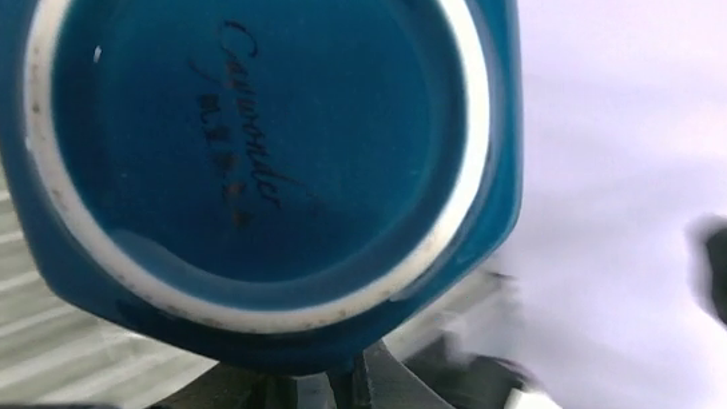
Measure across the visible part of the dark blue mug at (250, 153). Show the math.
Real size ~ 8.2 cm
Edges: (2, 153), (519, 153)
Size in the image = 519 - 2 = 517 px
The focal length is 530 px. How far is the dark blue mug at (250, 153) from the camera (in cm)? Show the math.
Distance = focal length * real size / size in the image = 530 * 8.2 / 517 = 8.4 cm
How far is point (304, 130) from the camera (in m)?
0.083
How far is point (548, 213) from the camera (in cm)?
79.2
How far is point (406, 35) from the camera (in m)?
0.080
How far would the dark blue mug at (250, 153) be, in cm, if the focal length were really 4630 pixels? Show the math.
Distance = focal length * real size / size in the image = 4630 * 8.2 / 517 = 73.4 cm
